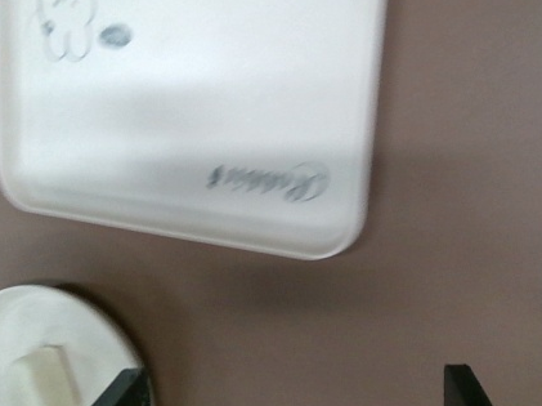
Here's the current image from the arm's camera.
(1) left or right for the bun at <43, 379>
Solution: Left
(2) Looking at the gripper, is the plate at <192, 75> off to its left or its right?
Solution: Left
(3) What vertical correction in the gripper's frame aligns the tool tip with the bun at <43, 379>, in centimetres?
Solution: Down 11.7 cm
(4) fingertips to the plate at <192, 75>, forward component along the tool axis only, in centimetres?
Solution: About 19.8 cm
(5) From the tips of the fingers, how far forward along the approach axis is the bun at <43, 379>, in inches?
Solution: About 8.8 in
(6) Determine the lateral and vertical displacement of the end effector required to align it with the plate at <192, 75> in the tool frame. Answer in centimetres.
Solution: Left 8.3 cm, then up 11.9 cm
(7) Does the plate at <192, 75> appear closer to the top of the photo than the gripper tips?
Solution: Yes
